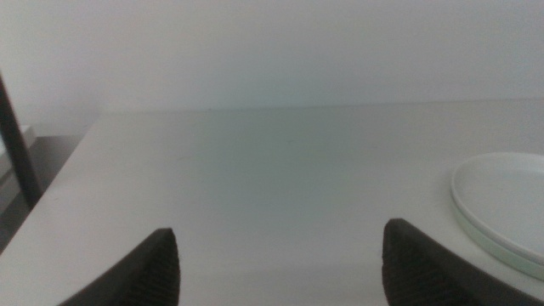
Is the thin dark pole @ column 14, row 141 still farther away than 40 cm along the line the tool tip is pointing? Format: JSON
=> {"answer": false}
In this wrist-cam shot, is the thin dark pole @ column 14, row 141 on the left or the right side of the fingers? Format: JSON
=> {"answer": "left"}
